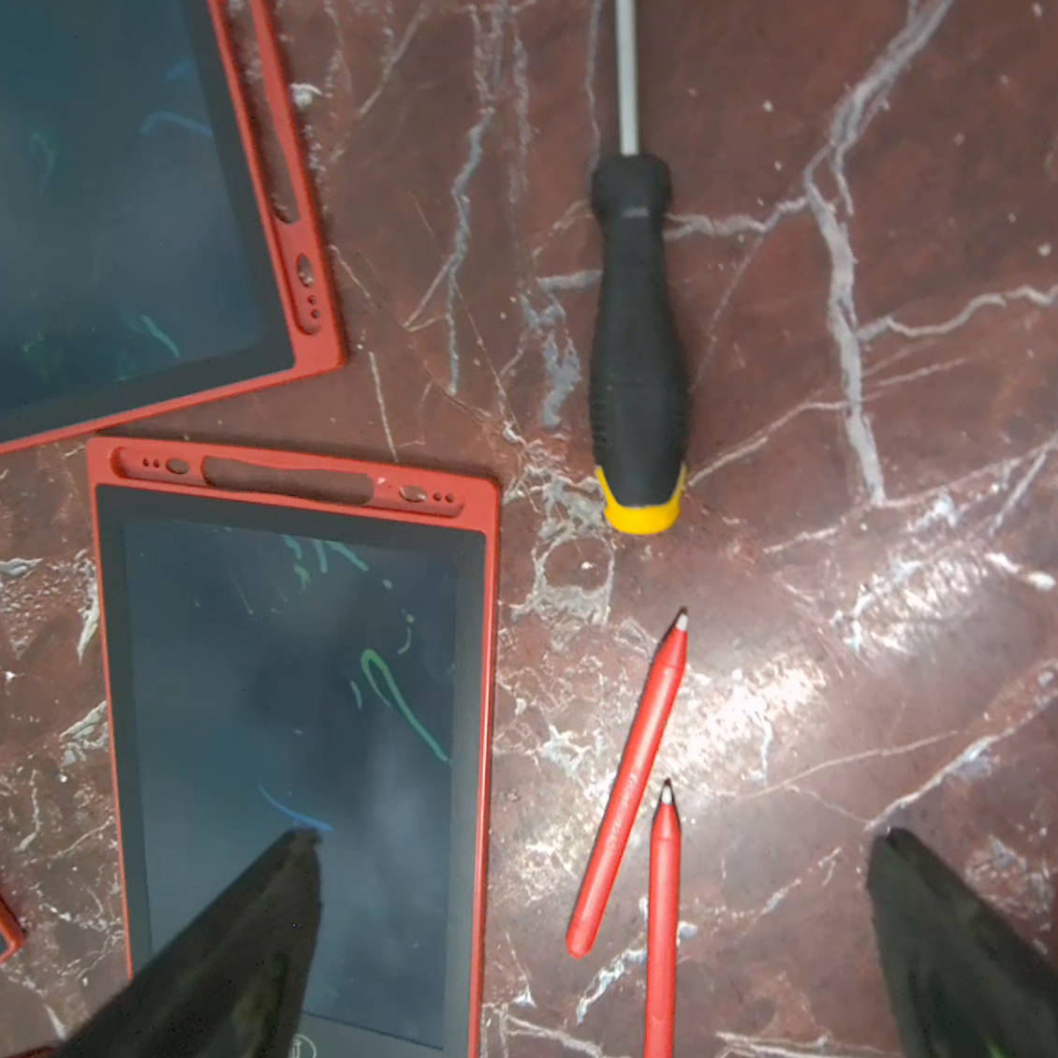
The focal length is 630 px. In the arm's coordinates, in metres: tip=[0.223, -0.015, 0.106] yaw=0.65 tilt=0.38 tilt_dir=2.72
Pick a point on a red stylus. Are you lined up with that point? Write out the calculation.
Red stylus: at (672, 657)
Where the gripper would land: (656, 639)
Offset right in the image ≈ 0.005 m
Offset up in the image ≈ -0.005 m
Image right, in the arm's axes = (cos(yaw), sin(yaw)) = (cos(0.65), sin(0.65)) = (0.796, 0.605)
Image up, in the arm's axes = (-sin(yaw), cos(yaw)) = (-0.605, 0.796)
Move = offset right × image right + offset up × image up = 0.005 × (0.796, 0.605) + (-0.005) × (-0.605, 0.796) = (0.007, -0.001) m
Target = tip + move = (0.223, -0.015) + (0.007, -0.001) = (0.230, -0.016) m
Length of the move = √(0.007² + (-0.001)²) = 0.007 m
Lined up (within 0.02 m)? 0.007 < 0.02, so yes
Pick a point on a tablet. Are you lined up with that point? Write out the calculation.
Tablet: at (298, 614)
Where the gripper would land: (656, 639)
Offset right in the image ≈ -0.117 m
Offset up in the image ≈ 0.001 m
Image right, in the arm's axes = (cos(yaw), sin(yaw)) = (cos(0.65), sin(0.65)) = (0.796, 0.605)
Image up, in the arm's axes = (-sin(yaw), cos(yaw)) = (-0.605, 0.796)
Move = offset right × image right + offset up × image up = -0.117 × (0.796, 0.605) + 0.001 × (-0.605, 0.796) = (-0.094, -0.070) m
Target = tip + move = (0.223, -0.015) + (-0.094, -0.070) = (0.129, -0.085) m
Length of the move = √((-0.094)² + (-0.070)²) = 0.117 m
Lined up (within 0.02 m)? 0.117 ≥ 0.02, so no
